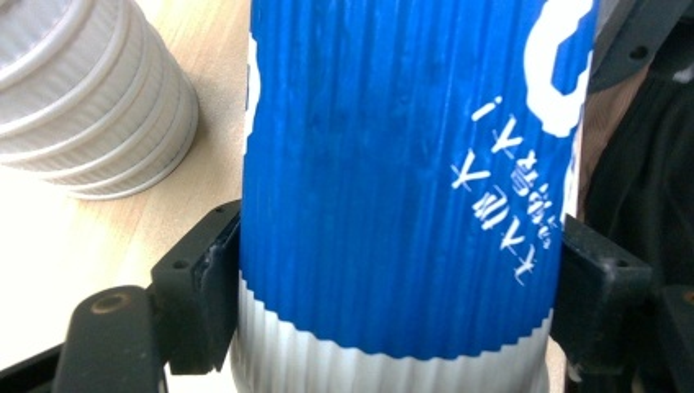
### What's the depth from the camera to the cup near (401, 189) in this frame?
0.047 m.

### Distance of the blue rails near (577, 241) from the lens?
Not in view.

